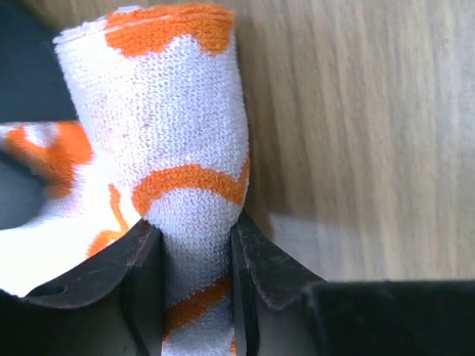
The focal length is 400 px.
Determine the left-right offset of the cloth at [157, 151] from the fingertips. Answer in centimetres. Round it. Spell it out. left one centimetre
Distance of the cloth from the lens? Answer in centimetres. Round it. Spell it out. eleven centimetres
